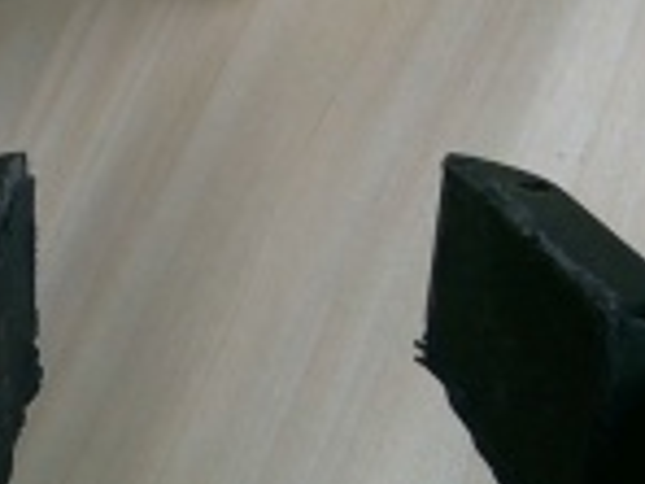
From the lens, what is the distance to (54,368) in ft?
0.635

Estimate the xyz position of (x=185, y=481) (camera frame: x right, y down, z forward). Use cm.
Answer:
(-2.9, 4.9, 19.5)

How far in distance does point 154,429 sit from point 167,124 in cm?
6.6

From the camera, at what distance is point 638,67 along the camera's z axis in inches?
9.31

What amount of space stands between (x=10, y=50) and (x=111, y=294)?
2.37 inches

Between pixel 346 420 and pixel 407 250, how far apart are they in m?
0.039

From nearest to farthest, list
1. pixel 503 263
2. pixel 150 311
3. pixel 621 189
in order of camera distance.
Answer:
pixel 503 263 → pixel 150 311 → pixel 621 189

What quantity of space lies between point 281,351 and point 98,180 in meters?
0.054

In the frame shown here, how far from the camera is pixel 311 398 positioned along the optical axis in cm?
20.4

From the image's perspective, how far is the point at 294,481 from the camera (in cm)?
20.0

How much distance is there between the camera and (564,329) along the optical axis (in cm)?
8.4

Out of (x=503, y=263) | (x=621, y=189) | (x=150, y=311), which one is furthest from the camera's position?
(x=621, y=189)

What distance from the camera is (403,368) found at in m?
0.210

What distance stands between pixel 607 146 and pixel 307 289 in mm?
79

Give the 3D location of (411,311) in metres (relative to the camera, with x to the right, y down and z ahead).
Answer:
(0.018, 0.015, 0.213)

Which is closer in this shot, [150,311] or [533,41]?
[150,311]

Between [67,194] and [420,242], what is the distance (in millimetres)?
78

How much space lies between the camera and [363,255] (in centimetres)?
21.2

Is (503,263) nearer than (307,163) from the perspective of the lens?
Yes

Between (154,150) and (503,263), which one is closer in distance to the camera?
(503,263)

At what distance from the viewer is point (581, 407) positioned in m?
0.082

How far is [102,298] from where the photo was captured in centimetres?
19.8

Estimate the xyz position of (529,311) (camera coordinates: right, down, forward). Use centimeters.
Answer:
(1.8, 0.6, 8.9)
